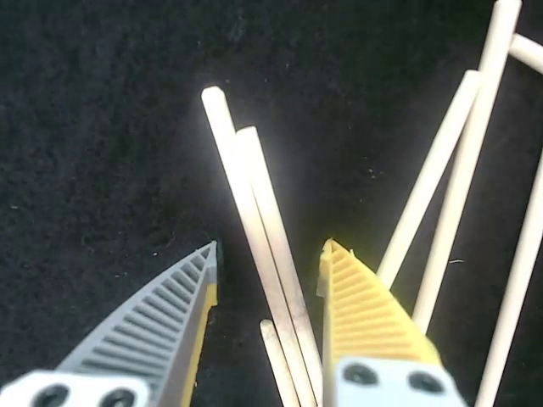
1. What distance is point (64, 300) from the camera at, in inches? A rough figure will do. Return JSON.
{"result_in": 5}
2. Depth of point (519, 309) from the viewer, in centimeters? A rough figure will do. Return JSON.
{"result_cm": 14}
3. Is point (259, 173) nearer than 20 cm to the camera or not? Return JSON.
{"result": true}
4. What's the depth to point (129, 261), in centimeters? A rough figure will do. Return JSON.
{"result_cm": 12}
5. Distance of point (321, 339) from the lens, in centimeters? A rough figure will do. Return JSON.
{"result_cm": 14}
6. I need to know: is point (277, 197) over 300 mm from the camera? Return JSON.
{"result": false}
